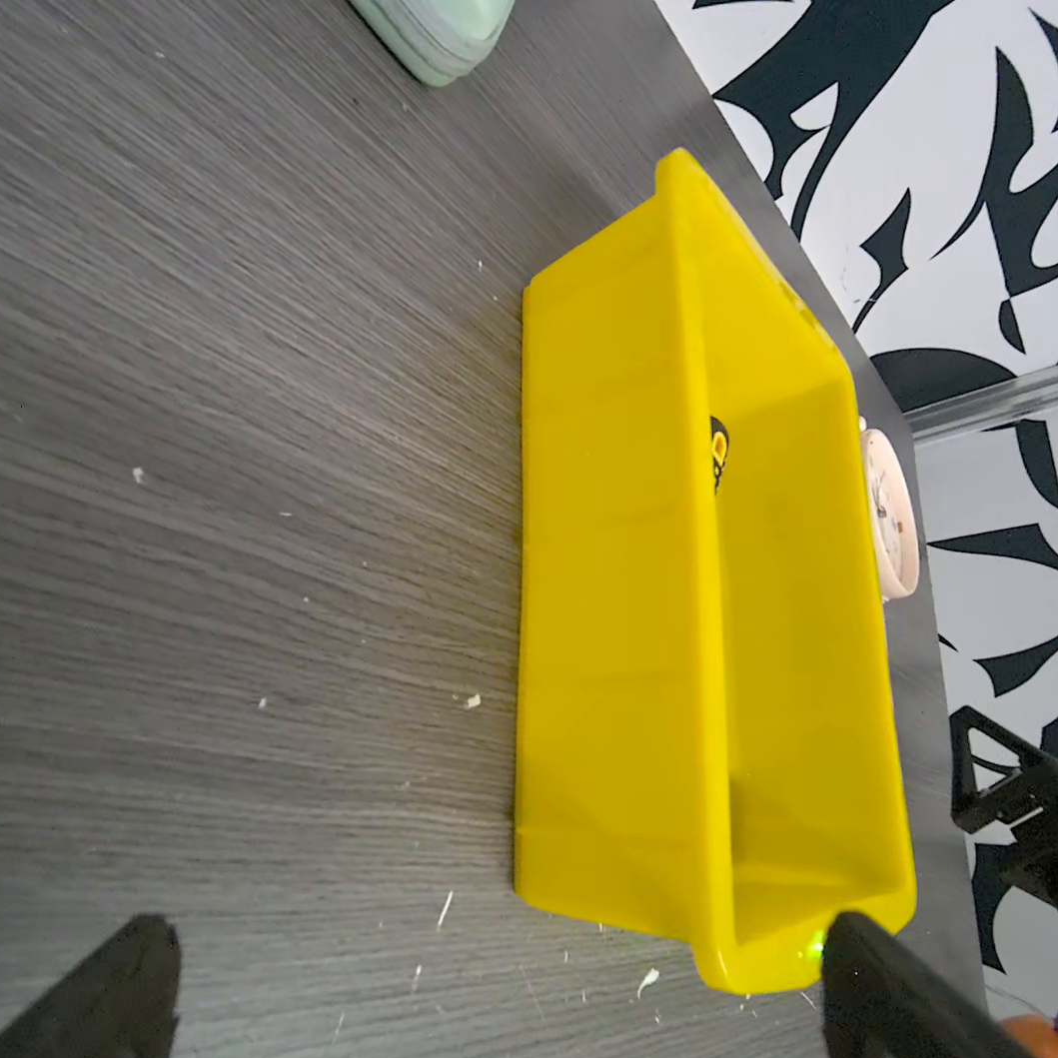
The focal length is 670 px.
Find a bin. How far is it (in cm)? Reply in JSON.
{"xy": [710, 809], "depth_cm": 17.0}
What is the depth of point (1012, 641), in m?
0.727
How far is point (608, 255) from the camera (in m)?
0.232
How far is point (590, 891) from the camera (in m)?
0.193
